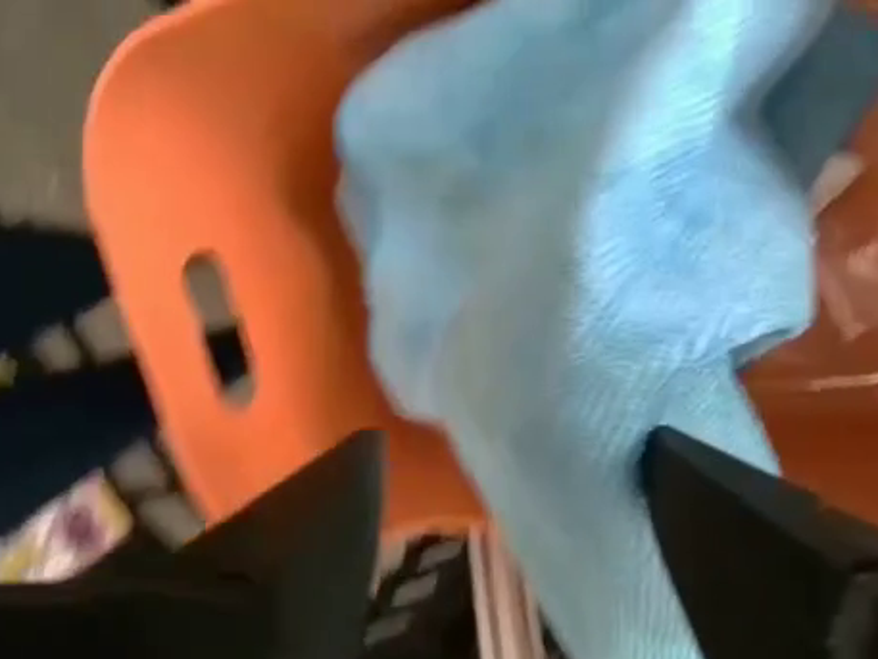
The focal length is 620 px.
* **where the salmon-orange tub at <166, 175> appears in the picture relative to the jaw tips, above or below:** above
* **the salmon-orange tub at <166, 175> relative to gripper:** left by 11 cm, up by 4 cm and forward by 11 cm
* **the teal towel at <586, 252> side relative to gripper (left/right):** right
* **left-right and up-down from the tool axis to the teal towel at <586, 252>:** right by 1 cm and up by 3 cm
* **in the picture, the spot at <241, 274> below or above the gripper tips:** above
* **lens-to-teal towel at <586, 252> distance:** 10 cm
